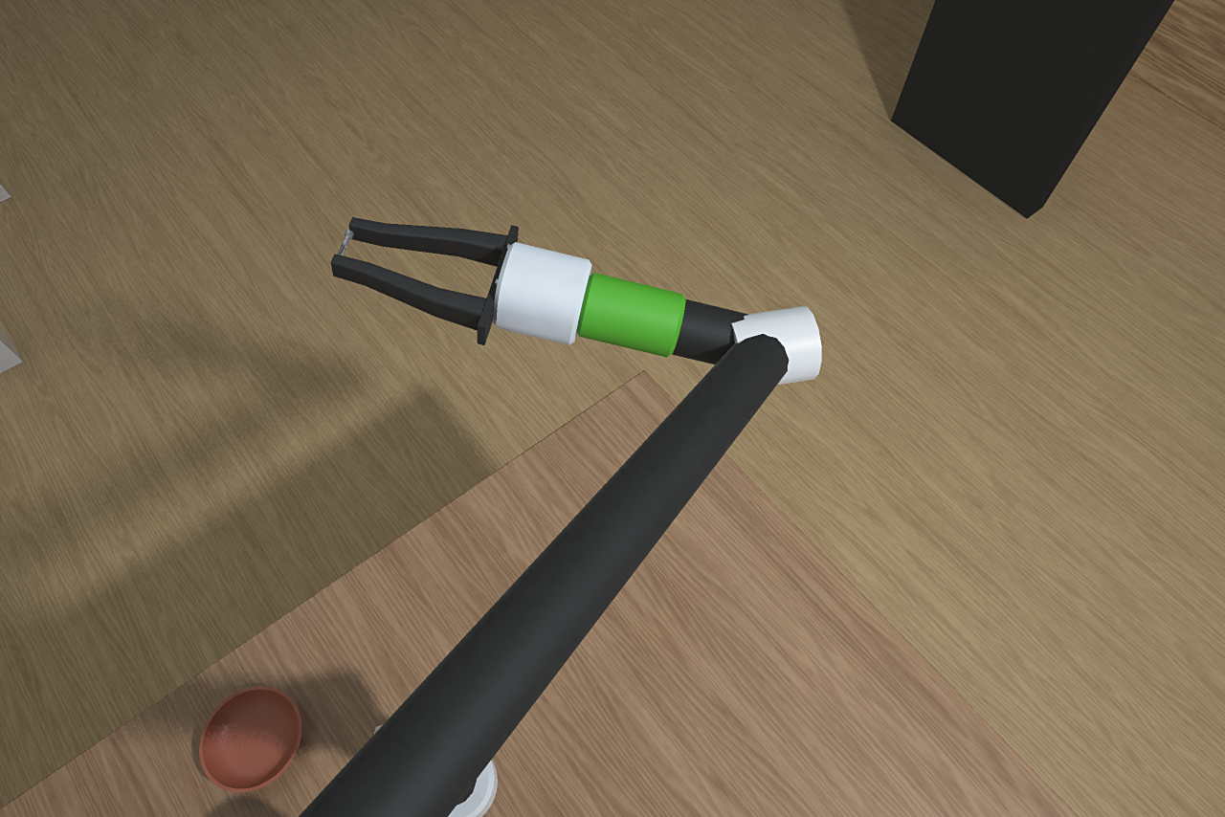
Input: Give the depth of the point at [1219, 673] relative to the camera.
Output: 1.56 m.
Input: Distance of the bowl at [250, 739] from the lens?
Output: 0.78 m.
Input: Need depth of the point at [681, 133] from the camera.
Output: 2.27 m.
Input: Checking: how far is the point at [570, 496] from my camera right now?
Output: 0.92 m.
